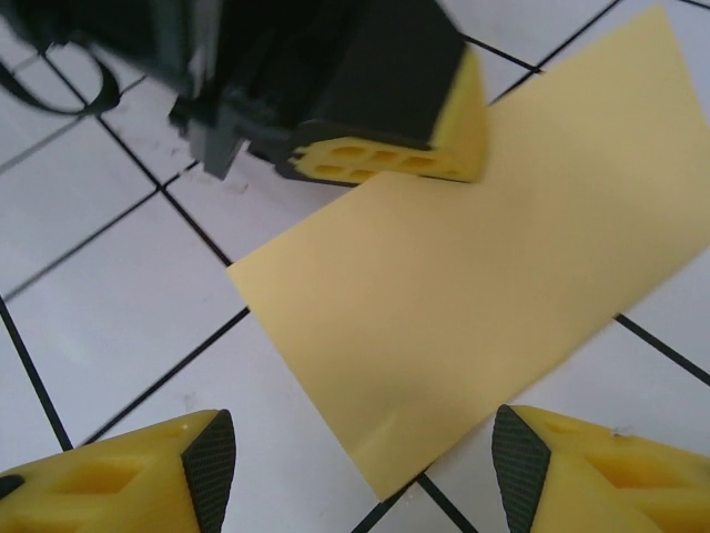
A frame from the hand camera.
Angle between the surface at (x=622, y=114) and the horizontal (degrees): 42°
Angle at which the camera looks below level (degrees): 59°
